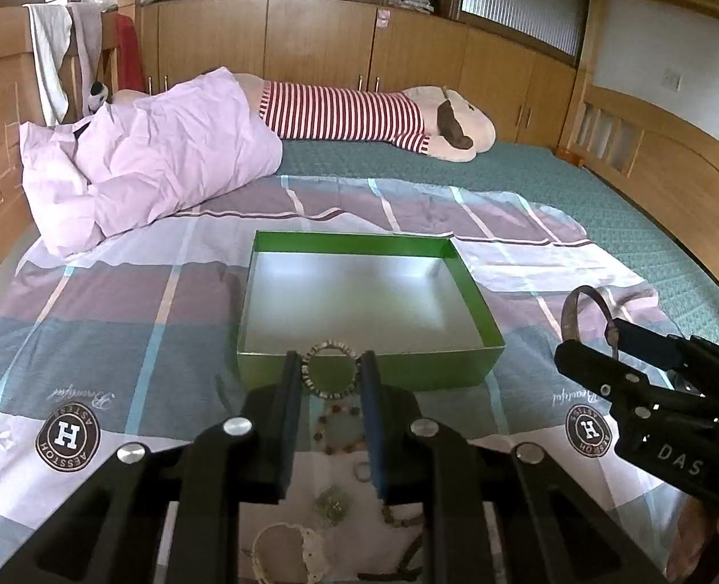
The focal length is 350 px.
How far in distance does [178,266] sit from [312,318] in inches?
8.69

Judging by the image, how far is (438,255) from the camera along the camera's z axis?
50.4 cm

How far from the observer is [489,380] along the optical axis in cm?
39.7

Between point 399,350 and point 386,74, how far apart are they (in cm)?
110.6

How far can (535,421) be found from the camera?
35.7cm

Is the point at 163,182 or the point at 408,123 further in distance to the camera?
the point at 408,123

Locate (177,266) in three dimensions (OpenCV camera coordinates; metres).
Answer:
(-0.269, -0.036, 0.467)

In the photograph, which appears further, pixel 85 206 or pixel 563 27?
pixel 563 27

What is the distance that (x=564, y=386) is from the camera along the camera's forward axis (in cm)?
39.9

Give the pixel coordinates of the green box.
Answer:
(374,361)

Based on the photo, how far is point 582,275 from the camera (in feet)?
2.01

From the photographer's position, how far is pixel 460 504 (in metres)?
0.05

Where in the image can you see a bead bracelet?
[337, 430]

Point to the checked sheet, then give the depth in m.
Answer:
(101, 310), 0.373 m

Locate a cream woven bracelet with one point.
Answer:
(286,558)

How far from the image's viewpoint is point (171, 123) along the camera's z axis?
54.8 cm

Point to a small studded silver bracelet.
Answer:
[332, 367]

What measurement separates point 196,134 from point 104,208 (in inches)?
9.36

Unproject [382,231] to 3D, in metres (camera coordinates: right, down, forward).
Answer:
(0.039, -0.100, 0.580)

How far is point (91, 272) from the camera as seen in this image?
41.7 centimetres

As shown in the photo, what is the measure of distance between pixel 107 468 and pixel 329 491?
0.27 metres

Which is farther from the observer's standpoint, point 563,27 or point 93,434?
point 563,27

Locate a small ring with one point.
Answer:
(361, 472)
